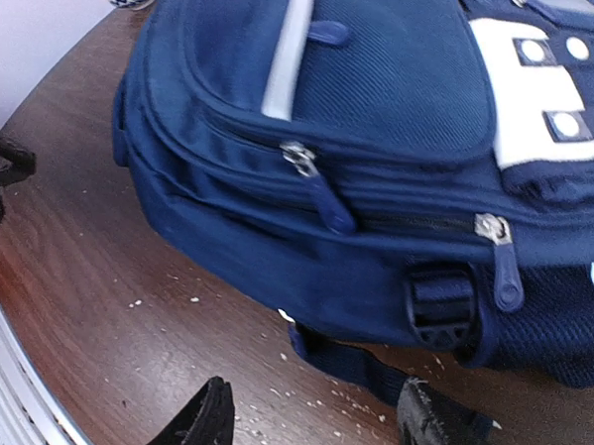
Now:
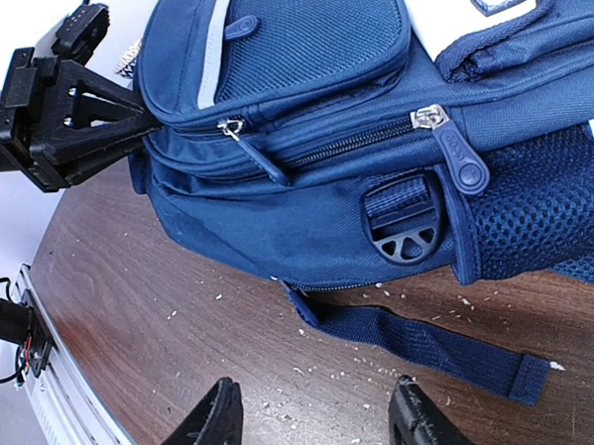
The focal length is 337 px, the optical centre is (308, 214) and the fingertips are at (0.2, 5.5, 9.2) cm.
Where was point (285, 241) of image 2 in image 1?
[315, 289]
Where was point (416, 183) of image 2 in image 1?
[465, 285]
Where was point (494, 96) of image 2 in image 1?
[540, 223]
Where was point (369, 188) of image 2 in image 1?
[410, 265]
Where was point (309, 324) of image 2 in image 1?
[297, 355]
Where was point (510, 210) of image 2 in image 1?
[523, 327]
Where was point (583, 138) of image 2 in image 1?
[584, 275]
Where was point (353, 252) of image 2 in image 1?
[384, 323]
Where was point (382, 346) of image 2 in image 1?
[362, 386]
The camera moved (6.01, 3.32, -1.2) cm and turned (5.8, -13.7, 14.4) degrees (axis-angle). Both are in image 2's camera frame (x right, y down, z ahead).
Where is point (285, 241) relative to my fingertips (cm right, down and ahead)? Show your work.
Same point in image 1: (315, 289)
Lens distortion: small
With the camera's turn undone = (315, 289) rotated by (-5.8, 13.7, -14.4) degrees = (423, 315)
Shift in x = 423 - 285 = 138 px
Pixels from centre = 423 - 308 = 115 px
Depth = (focal length * move right - pixels from centre * move ahead) / shift = (337 * 6.01 - 115 * (-1.2)) / 138 = (2025.37 - (-138)) / 138 = 2163.37 / 138 = 15.7 cm
Right of the camera = (x - centre x) * depth / focal length = (285 - 308) * 15.7 / 337 = -1.1 cm
Down from the camera = (y - centre y) * depth / focal length = (241 - 214) * 15.7 / 337 = 1.3 cm
Offset = (right, down, depth) - fingertips = (-1.1, 1.3, 15.7) - (0.2, 5.5, 9.2) = (-1.3, -4.2, 6.5) cm
Between the fingers? no
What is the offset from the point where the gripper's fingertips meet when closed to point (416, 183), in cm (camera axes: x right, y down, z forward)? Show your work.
Same point in image 1: (465, 285)
Lens distortion: too large to triangulate
Depth by eye ~ 11.8 cm
Right of the camera ~ 4.0 cm
Down from the camera ~ -1.1 cm
Offset = (right, down, depth) - fingertips = (4.0, -1.1, 11.8) - (0.2, 5.5, 9.2) = (3.8, -6.6, 2.6) cm
Between the fingers? no
